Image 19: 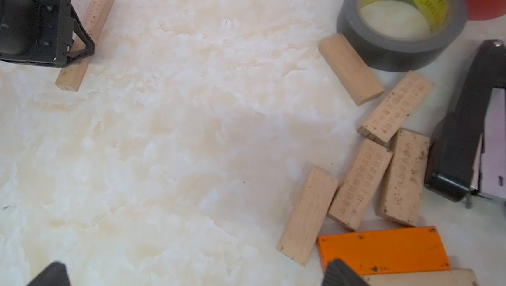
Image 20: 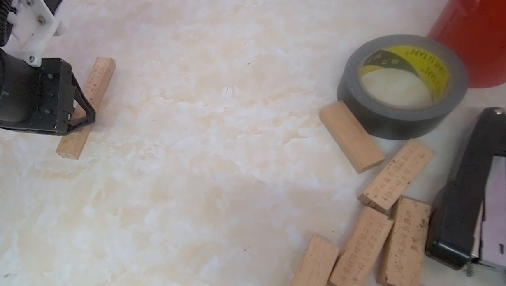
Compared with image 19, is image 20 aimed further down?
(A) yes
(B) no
(B) no
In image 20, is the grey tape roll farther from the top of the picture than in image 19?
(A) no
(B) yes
(B) yes
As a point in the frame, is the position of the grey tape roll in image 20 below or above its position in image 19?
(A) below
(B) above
(A) below
